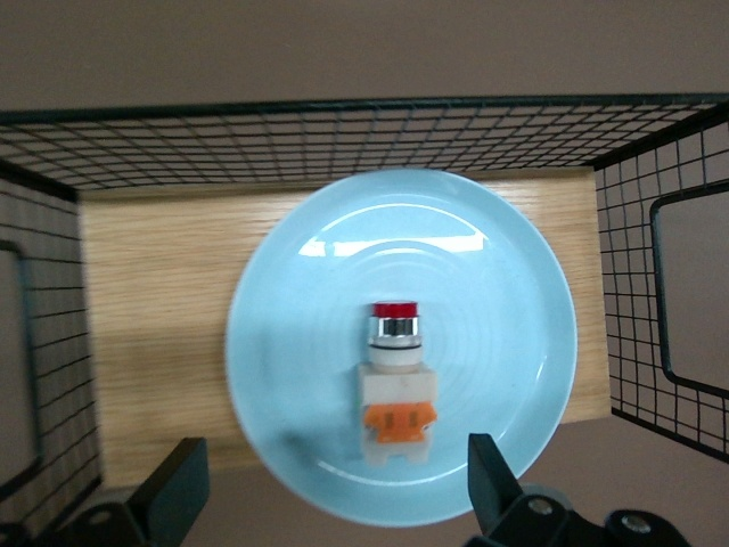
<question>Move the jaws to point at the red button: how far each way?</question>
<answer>Right: 2.7 cm and up: 3.9 cm</answer>
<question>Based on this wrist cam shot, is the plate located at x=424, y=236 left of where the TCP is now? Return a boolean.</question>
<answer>False</answer>
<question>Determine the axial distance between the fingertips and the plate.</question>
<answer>About 9.1 cm</answer>
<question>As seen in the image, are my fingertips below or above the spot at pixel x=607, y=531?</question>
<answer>Above</answer>
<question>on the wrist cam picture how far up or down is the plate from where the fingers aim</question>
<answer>Up: 7.8 cm</answer>
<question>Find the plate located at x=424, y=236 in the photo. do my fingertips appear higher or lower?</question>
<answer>Lower</answer>
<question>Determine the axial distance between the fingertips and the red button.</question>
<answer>About 7.5 cm</answer>
